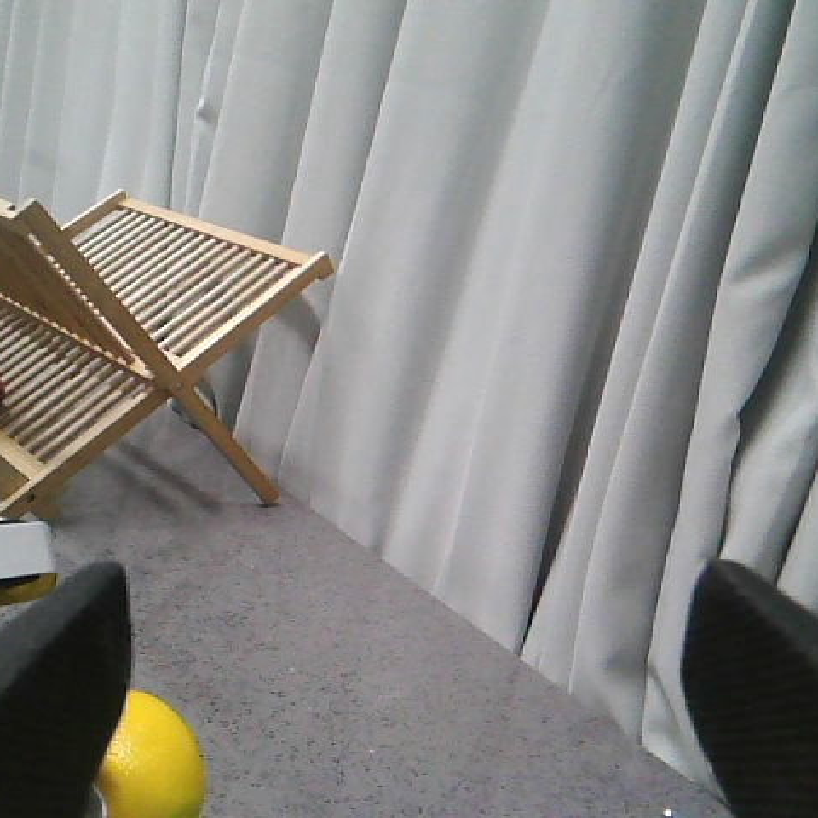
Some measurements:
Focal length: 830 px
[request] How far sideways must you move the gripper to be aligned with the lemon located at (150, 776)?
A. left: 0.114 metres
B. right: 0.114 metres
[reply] A.
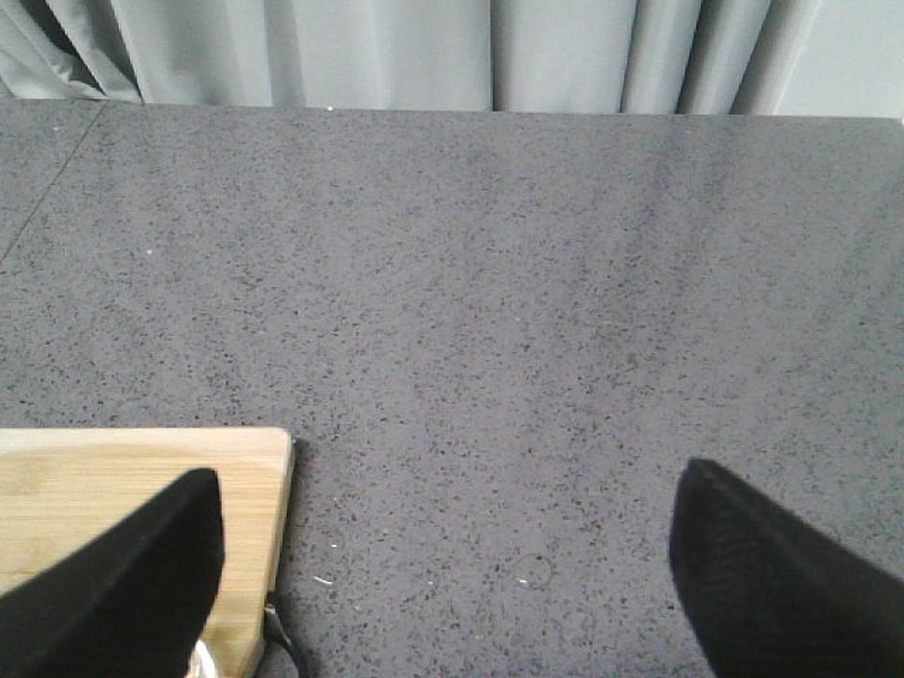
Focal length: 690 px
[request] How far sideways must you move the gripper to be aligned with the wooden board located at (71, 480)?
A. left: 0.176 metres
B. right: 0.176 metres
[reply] A.
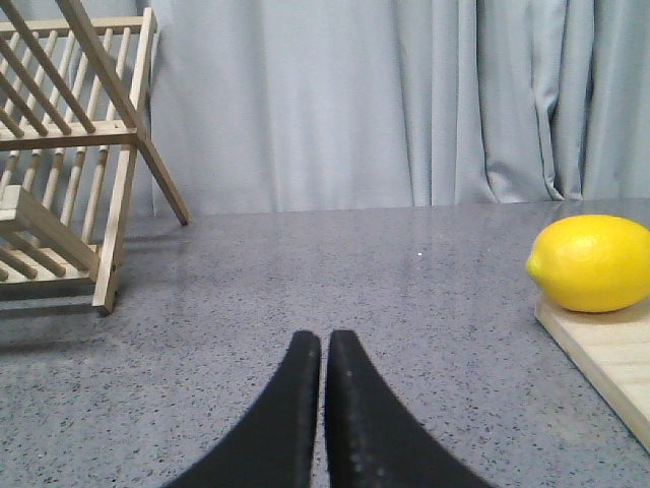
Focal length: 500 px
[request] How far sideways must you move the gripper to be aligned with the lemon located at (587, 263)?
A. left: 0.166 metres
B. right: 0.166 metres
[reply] B.
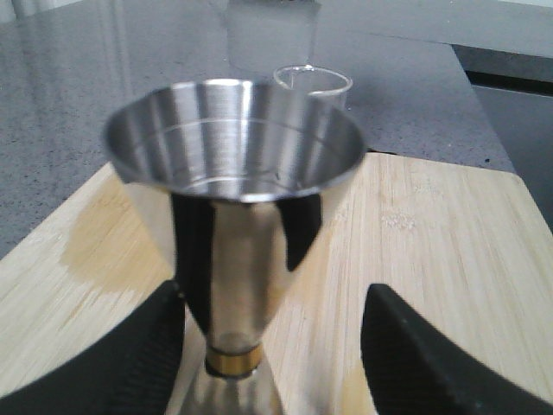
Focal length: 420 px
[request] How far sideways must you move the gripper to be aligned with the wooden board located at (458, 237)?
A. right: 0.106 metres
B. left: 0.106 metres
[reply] A.
